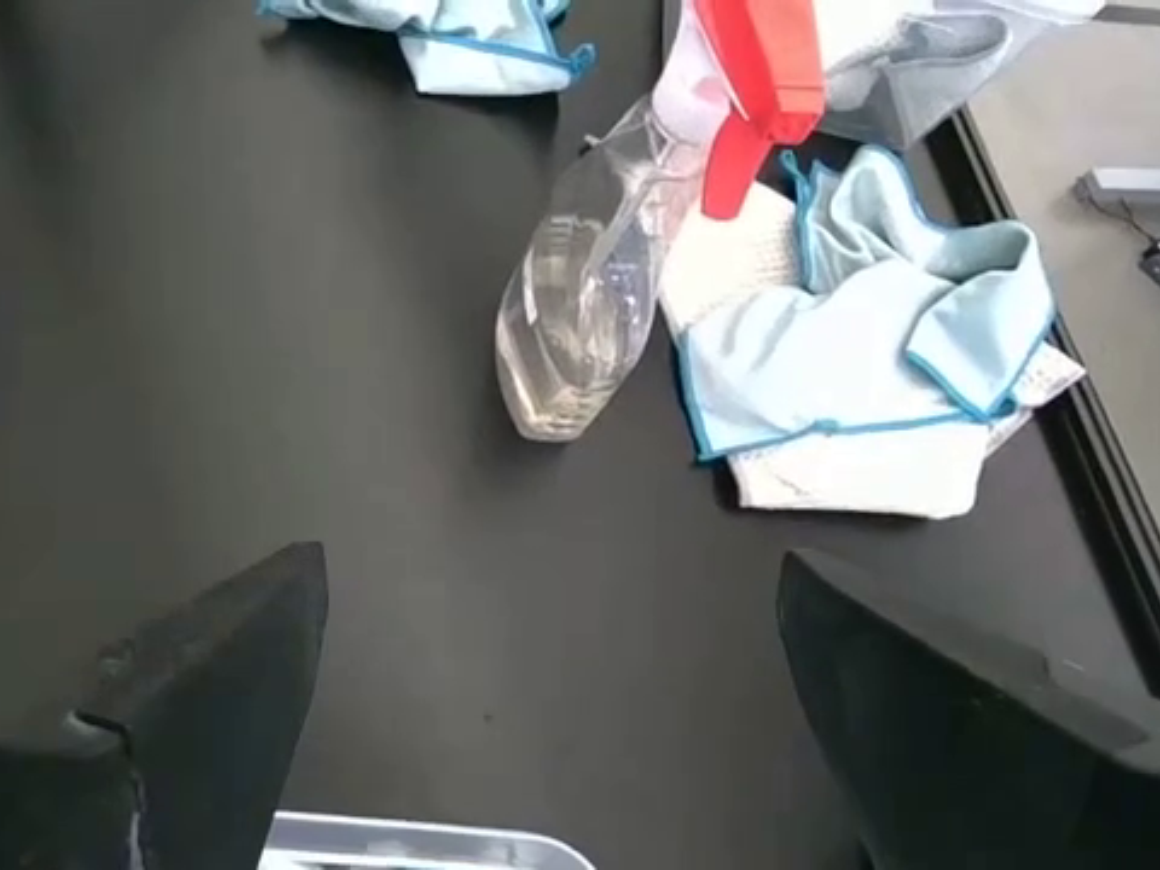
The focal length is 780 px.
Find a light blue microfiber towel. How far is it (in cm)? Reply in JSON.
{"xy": [883, 349], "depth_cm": 48.6}
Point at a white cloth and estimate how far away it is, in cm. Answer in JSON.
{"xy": [883, 472], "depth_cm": 46.7}
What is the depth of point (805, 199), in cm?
55.5
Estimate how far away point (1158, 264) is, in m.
1.878
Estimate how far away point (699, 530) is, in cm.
45.8
